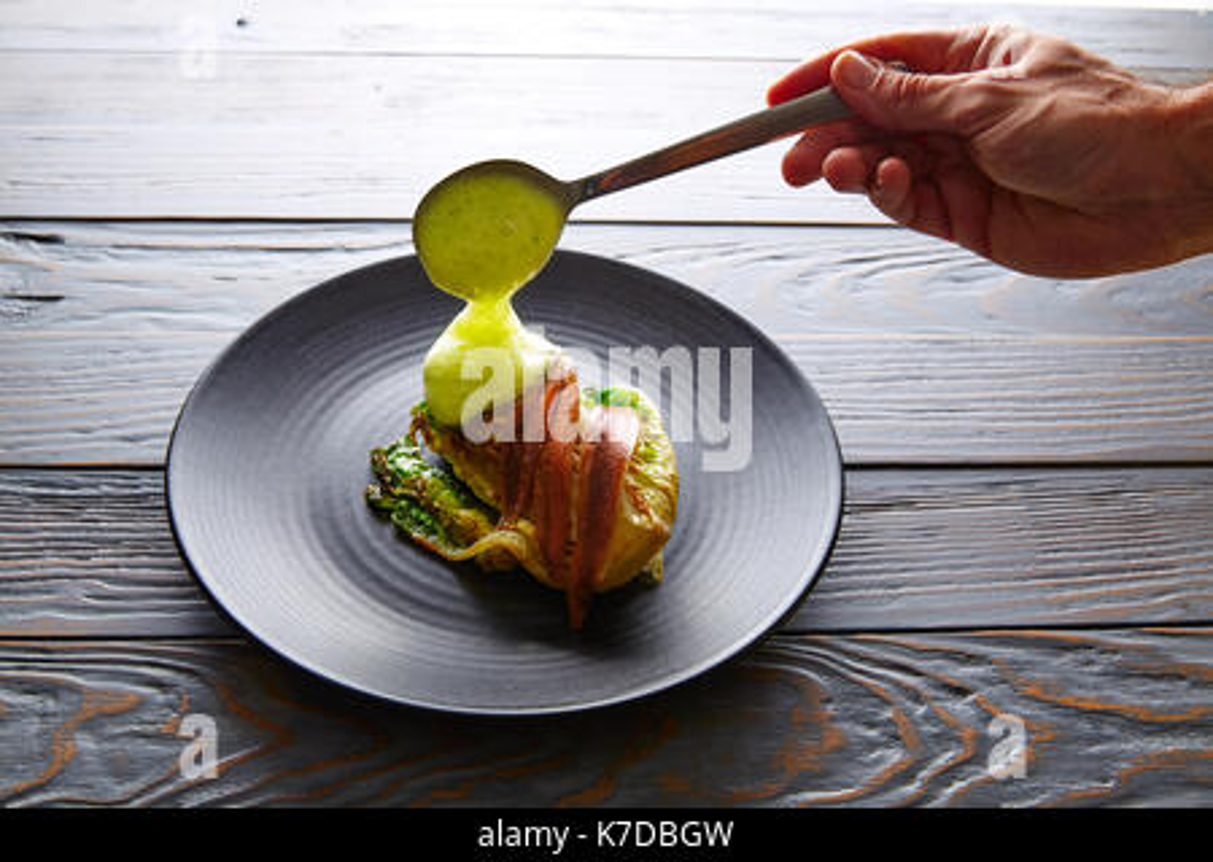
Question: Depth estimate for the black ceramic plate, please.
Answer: 672 millimetres, roughly.

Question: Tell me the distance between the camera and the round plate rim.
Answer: 625 millimetres.

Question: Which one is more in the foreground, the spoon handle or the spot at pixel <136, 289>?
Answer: That's the spoon handle.

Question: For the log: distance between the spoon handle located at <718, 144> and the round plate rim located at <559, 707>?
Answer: They're about 246 millimetres apart.

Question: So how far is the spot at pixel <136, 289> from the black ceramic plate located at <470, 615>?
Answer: Best guess: 274 millimetres.

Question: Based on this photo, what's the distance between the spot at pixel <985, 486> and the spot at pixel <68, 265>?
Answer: Estimated: 445 millimetres.

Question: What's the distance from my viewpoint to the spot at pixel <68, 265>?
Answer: Somewhere near 844 millimetres.

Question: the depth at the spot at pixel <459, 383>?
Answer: I'd say 744 millimetres.

